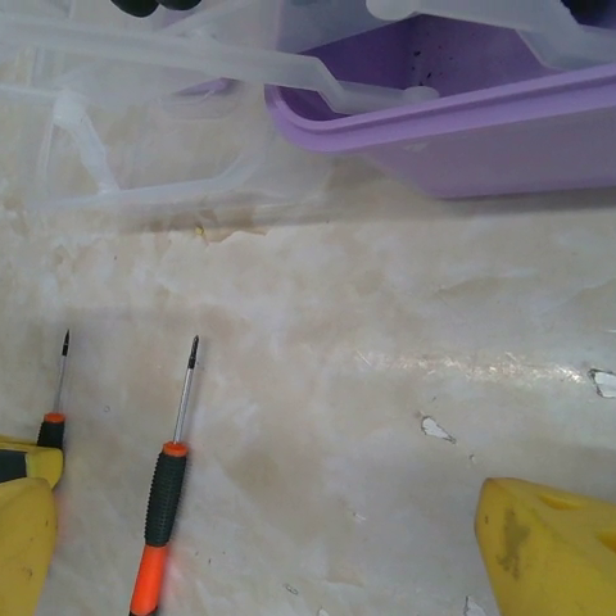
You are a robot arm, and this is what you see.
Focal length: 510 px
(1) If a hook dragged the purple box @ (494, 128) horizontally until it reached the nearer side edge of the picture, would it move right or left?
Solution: right
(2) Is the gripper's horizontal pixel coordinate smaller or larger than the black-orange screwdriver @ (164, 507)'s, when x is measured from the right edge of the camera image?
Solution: smaller
